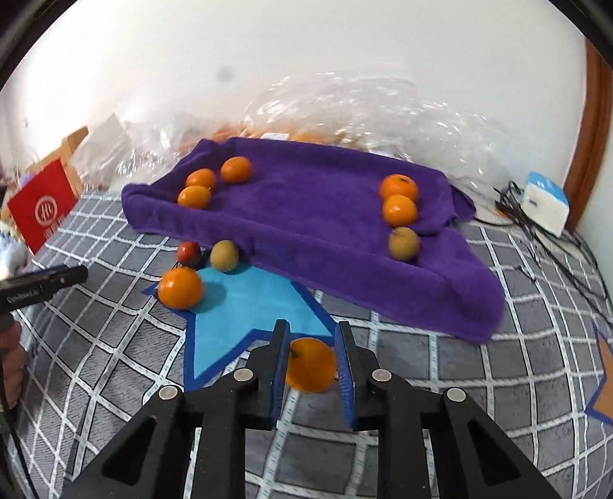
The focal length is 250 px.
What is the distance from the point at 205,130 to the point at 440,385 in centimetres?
49.8

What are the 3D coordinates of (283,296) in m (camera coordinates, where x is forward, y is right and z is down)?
(0.178, -0.017, 0.034)

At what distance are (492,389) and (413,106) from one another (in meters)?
0.392

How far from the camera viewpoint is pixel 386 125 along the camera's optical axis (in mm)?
346

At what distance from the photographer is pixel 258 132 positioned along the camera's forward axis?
400 millimetres

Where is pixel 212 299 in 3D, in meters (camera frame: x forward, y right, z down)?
(0.177, -0.072, 0.037)

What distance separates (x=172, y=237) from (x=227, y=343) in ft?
0.461

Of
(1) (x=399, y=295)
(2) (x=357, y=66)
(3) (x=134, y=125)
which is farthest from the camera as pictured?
(3) (x=134, y=125)

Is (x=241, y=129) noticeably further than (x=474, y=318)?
Yes

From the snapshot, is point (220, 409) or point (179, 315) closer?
point (220, 409)

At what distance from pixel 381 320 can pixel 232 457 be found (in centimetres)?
13.7

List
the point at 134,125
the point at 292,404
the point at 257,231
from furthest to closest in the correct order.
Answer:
the point at 134,125
the point at 257,231
the point at 292,404

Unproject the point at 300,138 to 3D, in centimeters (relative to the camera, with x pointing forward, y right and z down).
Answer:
(36.7, -1.0, -17.7)

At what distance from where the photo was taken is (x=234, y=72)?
41.0cm

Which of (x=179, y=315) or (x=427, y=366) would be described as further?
(x=179, y=315)

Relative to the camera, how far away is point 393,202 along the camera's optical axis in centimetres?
22.4

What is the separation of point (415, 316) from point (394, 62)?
429mm

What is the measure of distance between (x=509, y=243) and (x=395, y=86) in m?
0.322

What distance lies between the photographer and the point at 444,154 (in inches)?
13.40

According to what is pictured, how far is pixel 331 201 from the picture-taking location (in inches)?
10.56

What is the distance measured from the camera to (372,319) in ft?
0.529

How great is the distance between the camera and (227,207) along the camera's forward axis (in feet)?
0.861

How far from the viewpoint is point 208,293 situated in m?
0.181
